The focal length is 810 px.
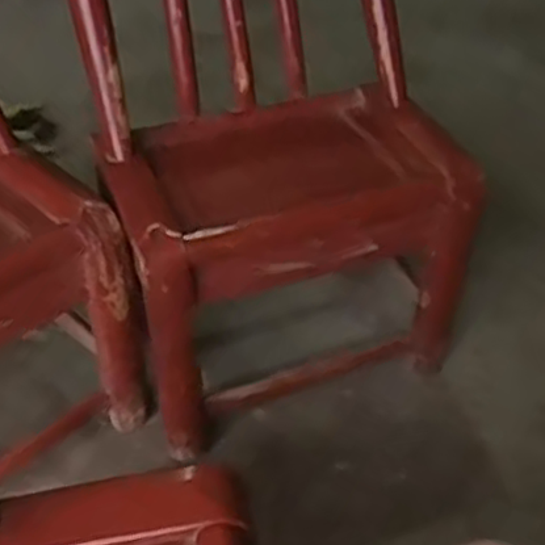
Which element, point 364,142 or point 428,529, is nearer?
point 428,529

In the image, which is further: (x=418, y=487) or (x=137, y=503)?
(x=418, y=487)

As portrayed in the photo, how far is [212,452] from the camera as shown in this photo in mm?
974

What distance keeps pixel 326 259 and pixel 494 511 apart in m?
0.356

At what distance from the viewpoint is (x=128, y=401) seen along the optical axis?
0.975 meters

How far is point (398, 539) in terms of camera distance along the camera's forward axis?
2.845 ft

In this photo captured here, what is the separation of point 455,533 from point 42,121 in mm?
1191

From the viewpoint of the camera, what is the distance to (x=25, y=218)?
0.865 meters

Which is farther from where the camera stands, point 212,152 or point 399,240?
point 212,152

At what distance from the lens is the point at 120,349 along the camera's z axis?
3.046ft

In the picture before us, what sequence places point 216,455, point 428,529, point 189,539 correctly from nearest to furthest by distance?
point 189,539
point 428,529
point 216,455

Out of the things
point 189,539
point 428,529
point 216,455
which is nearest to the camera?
point 189,539

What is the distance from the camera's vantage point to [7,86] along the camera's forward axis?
251.1 centimetres

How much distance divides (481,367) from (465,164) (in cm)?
27.5

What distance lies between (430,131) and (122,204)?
14.43 inches

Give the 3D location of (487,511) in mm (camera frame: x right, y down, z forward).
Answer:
(252, 280, 916)

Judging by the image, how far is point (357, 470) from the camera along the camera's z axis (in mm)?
955

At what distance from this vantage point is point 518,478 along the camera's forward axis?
0.934 metres

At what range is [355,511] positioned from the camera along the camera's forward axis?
922mm

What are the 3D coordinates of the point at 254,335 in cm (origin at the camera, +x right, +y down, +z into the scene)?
(-2.4, 9.1, 115.3)

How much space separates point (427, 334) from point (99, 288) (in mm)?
405

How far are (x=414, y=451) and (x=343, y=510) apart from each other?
0.379 feet

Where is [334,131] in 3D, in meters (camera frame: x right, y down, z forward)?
(0.078, -0.173, 1.007)
